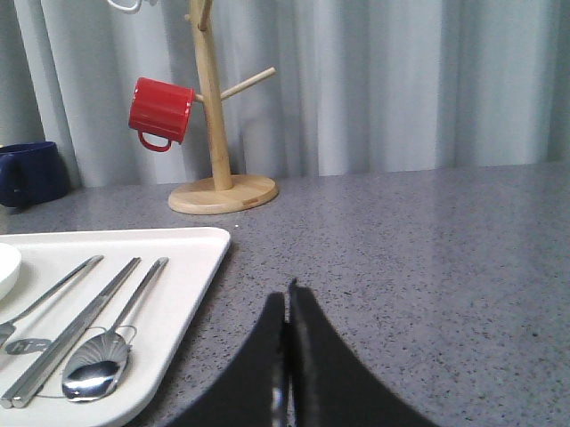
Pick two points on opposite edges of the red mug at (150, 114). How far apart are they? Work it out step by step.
Real size: about 6.6 cm
Endpoints: (130, 109), (187, 123)
Apparent size = sqrt((187 - 130)^2 + (123 - 109)^2) = 59 px
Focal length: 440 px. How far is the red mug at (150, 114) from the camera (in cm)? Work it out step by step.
Depth = focal length * real size / apparent size = 440 * 6.6 / 59 = 49.2 cm
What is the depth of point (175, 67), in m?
0.636
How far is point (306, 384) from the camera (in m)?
0.075
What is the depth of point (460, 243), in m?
0.413
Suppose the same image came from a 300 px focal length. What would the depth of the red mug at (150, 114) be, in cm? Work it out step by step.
Depth = focal length * real size / apparent size = 300 * 6.6 / 59 = 33.6 cm
